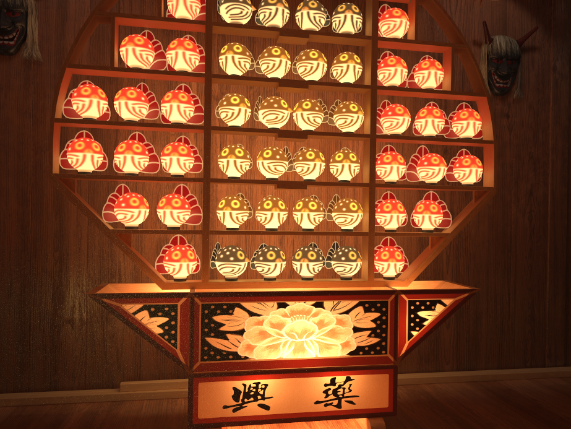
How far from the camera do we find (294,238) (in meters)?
3.03

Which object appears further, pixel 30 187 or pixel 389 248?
pixel 30 187

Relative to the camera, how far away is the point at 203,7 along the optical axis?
8.02 ft

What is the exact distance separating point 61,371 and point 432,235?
1975 millimetres

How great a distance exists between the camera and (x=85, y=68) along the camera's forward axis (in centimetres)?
227

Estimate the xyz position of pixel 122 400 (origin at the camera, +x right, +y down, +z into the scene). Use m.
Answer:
(-0.81, 0.93, 2.77)

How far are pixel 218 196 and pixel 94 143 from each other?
815 millimetres

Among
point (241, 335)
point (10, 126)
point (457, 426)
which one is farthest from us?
point (10, 126)

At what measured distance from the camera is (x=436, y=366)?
10.3 feet

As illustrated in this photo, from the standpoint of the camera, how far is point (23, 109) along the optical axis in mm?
2829

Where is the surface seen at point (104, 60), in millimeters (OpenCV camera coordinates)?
(-926, -789, 2887)

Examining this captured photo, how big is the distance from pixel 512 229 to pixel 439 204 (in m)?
0.91

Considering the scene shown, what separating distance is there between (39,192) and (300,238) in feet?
4.44

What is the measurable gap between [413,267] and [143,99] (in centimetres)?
140

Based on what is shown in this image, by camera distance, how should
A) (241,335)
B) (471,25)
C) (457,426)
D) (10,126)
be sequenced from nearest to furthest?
(241,335)
(457,426)
(10,126)
(471,25)

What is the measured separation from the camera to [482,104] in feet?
8.47

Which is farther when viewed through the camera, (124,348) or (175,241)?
(124,348)

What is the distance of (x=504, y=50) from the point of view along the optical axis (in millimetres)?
3112

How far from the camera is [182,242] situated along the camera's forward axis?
245 centimetres

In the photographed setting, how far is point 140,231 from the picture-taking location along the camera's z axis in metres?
2.30

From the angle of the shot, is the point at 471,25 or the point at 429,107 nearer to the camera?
the point at 429,107

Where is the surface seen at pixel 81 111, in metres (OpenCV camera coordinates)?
(-0.82, -0.41, 2.28)

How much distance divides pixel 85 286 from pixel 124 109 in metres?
1.05
